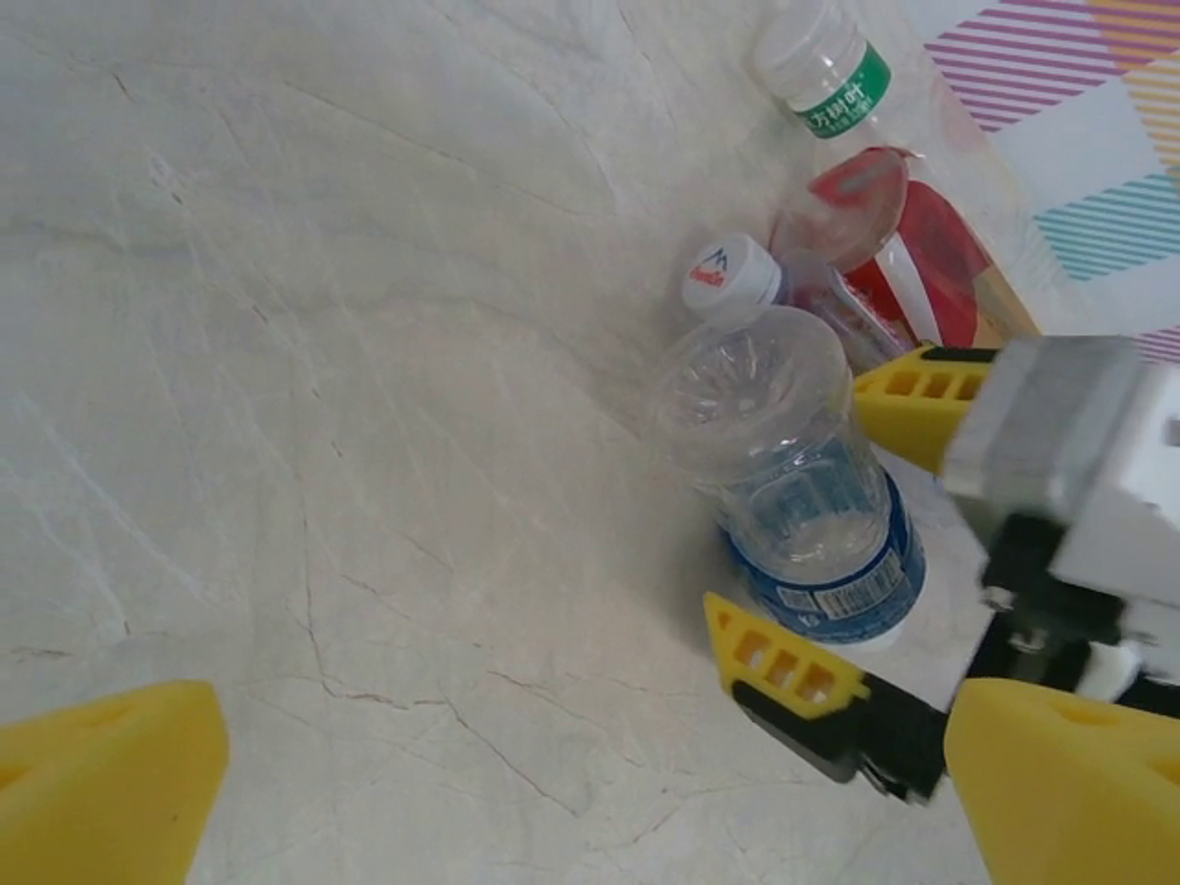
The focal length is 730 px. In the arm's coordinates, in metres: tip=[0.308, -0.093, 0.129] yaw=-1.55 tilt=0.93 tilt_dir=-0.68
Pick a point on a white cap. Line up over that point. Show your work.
White cap: pixel (732, 277)
Where the gripper would land: (286, 663)
Error right in the image ≈ 0.124 m
Error up in the image ≈ 0.119 m
Image right, in the arm's axes = (cos(yaw), sin(yaw)) = (cos(-1.55), sin(-1.55)) = (0.021, -1.000)
Image up, in the arm's axes = (-sin(yaw), cos(yaw)) = (1.000, 0.021)
Move = error right * image right + error up * image up = 0.124 * (0.021, -1.000) + 0.119 * (1.000, 0.021) = (0.122, -0.122) m
New position = tip + move = (0.308, -0.093) + (0.122, -0.122) = (0.430, -0.215) m
Length of the move = sqrt(0.122^2 + (-0.122)^2) = 0.173 m
Lined up before the move (within 0.02 m)? 0.173 >= 0.02, so no
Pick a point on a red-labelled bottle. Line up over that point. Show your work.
Red-labelled bottle: pixel (895, 242)
Where the gripper would land: (286, 663)
Error right in the image ≈ 0.189 m
Error up in the image ≈ 0.143 m
Image right, in the arm's axes = (cos(yaw), sin(yaw)) = (cos(-1.55), sin(-1.55)) = (0.021, -1.000)
Image up, in the arm's axes = (-sin(yaw), cos(yaw)) = (1.000, 0.021)
Move = error right * image right + error up * image up = 0.189 * (0.021, -1.000) + 0.143 * (1.000, 0.021) = (0.147, -0.186) m
New position = tip + move = (0.308, -0.093) + (0.147, -0.186) = (0.455, -0.279) m
Length of the move = sqrt(0.147^2 + (-0.186)^2) = 0.237 m
Lined up before the move (within 0.02 m)? 0.237 >= 0.02, so no
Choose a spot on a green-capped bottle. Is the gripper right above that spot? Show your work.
Green-capped bottle: pixel (839, 76)
Where the gripper would land: (286, 663)
Error right in the image ≈ 0.195 m
Error up in the image ≈ 0.229 m
Image right, in the arm's axes = (cos(yaw), sin(yaw)) = (cos(-1.55), sin(-1.55)) = (0.021, -1.000)
Image up, in the arm's axes = (-sin(yaw), cos(yaw)) = (1.000, 0.021)
Move = error right * image right + error up * image up = 0.195 * (0.021, -1.000) + 0.229 * (1.000, 0.021) = (0.233, -0.190) m
New position = tip + move = (0.308, -0.093) + (0.233, -0.190) = (0.541, -0.283) m
Length of the move = sqrt(0.233^2 + (-0.190)^2) = 0.301 m
Lined up (within 0.02 m)? 0.301 >= 0.02, so no
